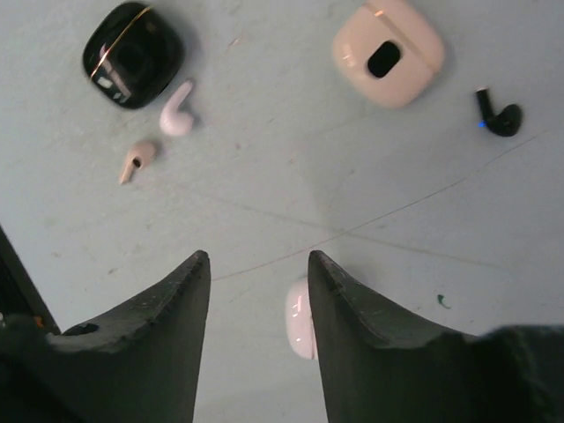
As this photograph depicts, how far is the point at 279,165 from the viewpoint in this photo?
22.8 centimetres

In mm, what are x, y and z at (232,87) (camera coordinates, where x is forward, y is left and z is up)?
(217, 29, 71)

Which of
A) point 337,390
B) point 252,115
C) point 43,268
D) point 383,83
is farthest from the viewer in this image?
point 43,268

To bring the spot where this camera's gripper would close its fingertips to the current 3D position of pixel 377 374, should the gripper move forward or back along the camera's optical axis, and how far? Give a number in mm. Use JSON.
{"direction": "back", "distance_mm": 88}

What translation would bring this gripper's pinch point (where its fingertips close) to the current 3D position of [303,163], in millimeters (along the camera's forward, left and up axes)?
(79, -23, 47)

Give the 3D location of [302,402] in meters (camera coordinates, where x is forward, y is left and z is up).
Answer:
(0.268, -0.014, -0.135)

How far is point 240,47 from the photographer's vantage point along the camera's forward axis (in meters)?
0.21

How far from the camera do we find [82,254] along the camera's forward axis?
242mm

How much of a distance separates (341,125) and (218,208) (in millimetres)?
89

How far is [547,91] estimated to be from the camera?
0.22m

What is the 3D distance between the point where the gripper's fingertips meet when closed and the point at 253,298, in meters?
0.11

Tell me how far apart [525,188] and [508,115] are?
0.05 m

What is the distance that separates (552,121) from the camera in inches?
8.72

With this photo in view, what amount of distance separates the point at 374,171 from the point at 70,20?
0.20 m

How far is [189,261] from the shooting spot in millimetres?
125

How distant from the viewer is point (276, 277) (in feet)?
0.80

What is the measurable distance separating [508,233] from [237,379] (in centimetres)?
20.0

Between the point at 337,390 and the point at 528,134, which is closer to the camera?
the point at 337,390

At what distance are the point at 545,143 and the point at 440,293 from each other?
106 millimetres

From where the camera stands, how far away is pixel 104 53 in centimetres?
19.1

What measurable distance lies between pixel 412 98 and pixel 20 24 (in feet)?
0.74

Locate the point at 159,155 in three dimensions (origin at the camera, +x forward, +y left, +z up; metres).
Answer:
(0.227, 0.075, 0.034)

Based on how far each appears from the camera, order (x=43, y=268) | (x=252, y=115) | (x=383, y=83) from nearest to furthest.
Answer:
(x=383, y=83)
(x=252, y=115)
(x=43, y=268)

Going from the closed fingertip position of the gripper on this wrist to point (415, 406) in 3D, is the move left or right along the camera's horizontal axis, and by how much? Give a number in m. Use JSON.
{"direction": "right", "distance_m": 0.029}

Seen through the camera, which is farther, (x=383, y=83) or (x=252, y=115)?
(x=252, y=115)

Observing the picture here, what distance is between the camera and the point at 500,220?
236mm

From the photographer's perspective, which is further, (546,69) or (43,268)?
(43,268)
